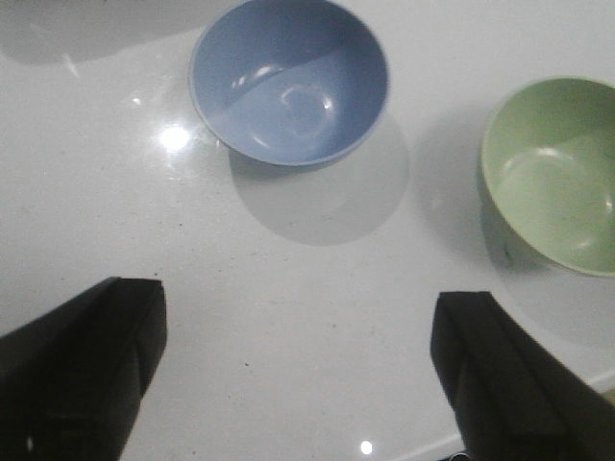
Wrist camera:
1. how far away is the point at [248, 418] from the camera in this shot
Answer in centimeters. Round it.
30 cm
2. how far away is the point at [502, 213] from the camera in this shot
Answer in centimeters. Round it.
28 cm
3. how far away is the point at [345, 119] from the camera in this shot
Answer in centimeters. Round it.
35 cm
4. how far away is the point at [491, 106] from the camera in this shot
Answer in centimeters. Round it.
38 cm
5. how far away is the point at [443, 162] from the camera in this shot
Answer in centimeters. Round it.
36 cm
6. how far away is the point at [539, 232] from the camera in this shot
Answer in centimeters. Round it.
34 cm
